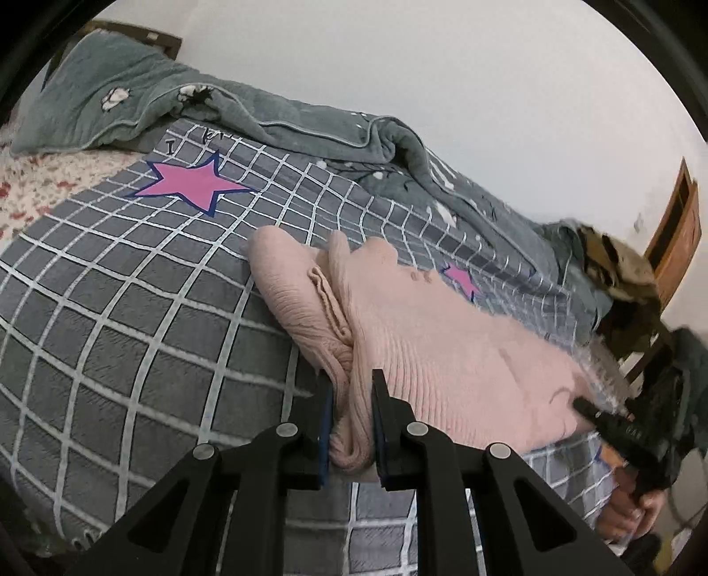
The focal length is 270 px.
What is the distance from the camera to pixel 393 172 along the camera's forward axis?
49.0 centimetres

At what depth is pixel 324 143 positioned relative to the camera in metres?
0.44

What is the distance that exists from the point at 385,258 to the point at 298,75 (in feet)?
2.64

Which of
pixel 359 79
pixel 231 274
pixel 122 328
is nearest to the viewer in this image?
pixel 122 328

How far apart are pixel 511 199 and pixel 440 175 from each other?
0.46 meters

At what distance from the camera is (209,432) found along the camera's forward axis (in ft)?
0.37

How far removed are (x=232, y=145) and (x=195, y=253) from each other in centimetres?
27.0

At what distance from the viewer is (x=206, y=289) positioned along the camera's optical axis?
0.561 feet

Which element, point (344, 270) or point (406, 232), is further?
point (406, 232)

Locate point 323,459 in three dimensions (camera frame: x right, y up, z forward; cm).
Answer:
(-0.8, -4.4, 7.1)

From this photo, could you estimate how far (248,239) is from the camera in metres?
0.26

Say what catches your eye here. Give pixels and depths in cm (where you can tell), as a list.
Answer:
- grey checked bedspread [133,319]: 12.5 cm
- pink ribbed knit garment [434,346]
- grey-green quilt [310,129]: 43.1 cm
- floral sheet [40,182]

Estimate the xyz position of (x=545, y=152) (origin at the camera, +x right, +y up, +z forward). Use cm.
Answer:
(75.1, 59.6, 71.5)

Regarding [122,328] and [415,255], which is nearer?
[122,328]

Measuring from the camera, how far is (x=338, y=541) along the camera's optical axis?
104 millimetres

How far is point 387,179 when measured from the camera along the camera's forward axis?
481 mm

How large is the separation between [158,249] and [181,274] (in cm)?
3.8

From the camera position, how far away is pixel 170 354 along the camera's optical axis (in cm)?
12.7
